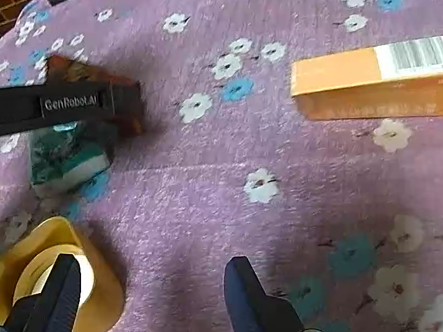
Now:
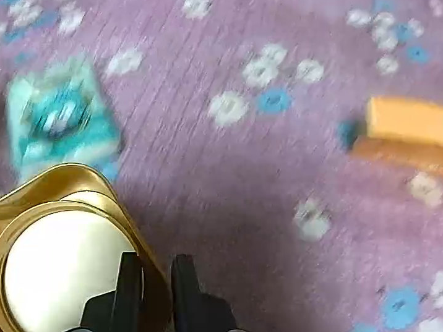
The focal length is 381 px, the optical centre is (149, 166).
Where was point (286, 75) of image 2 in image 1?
[250, 62]
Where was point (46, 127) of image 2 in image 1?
[52, 157]
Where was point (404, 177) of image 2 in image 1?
[364, 128]
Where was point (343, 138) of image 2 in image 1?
[299, 108]
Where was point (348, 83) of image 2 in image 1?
[309, 52]
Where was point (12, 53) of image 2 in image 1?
hidden
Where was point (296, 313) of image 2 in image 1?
hidden
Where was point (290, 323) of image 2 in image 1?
hidden
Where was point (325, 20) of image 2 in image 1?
out of view
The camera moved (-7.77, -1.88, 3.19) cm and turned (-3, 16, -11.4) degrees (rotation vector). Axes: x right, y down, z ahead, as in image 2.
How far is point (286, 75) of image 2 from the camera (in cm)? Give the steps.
Match in image 1: (250, 62)
Lens distortion: too large to triangulate
Depth by eye ~ 23.4 cm
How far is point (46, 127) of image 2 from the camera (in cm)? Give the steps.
Match in image 1: (52, 157)
Lens distortion: small
With the camera's turn undone = (52, 157) rotated by (3, -16, 11.4) degrees = (-67, 102)
Shift in x = -67 - 46 = -113 px
Pixels from centre = -67 - 149 = -216 px
Depth = (focal length * move right - pixels from centre * move ahead) / shift = (381 * (-7.77) - (-216) * 3.19) / (-113) = (-2960.37 - (-689.04)) / (-113) = -2271.33 / (-113) = 20.1 cm
